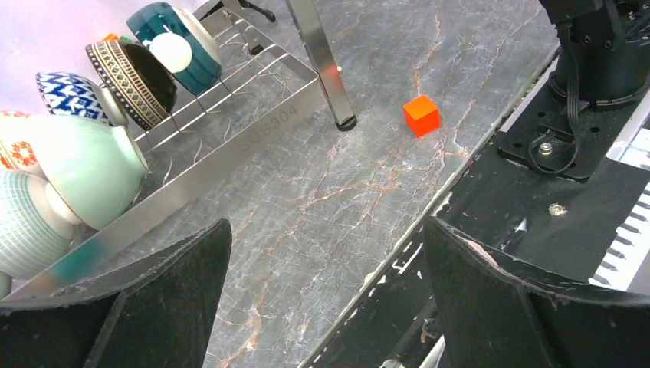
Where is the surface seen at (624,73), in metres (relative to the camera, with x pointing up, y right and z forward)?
(0.082, 0.216, 0.240)

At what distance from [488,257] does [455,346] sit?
3.6 cm

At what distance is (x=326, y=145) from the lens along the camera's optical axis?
1.185ft

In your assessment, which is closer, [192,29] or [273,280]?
[273,280]

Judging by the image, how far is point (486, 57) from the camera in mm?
360

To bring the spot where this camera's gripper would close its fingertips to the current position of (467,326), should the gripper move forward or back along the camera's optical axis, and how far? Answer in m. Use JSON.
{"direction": "back", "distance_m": 0.048}

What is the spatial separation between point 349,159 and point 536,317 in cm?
27.7

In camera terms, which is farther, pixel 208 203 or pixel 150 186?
pixel 150 186

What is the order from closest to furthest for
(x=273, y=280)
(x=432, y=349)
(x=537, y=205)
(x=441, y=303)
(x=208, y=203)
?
(x=441, y=303) → (x=432, y=349) → (x=537, y=205) → (x=273, y=280) → (x=208, y=203)

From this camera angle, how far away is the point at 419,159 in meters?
0.311

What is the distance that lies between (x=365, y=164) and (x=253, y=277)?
150mm

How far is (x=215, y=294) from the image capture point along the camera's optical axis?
128 millimetres

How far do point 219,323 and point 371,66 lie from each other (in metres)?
0.333

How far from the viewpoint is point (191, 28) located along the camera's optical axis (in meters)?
0.369

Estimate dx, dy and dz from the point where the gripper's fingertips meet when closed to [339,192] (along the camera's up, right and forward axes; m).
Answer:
(0.012, 0.011, 0.170)

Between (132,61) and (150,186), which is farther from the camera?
(150,186)

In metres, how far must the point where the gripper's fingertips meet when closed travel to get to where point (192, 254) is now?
0.060

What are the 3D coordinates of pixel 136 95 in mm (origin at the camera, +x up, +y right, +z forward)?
(100, -216, 365)

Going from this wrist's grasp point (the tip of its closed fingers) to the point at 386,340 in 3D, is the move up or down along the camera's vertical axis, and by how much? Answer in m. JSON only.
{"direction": "down", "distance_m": 0.090}

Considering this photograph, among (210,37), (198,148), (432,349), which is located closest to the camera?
(432,349)

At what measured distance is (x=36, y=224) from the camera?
290 mm

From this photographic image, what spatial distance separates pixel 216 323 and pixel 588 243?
29.0 cm

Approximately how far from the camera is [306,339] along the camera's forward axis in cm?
25.0

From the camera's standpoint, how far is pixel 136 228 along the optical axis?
0.339 metres

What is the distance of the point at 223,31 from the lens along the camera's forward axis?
1.996ft

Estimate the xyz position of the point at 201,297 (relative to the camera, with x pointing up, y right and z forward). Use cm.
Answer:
(-3.9, -4.4, 11.3)

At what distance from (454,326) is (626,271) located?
17.6cm
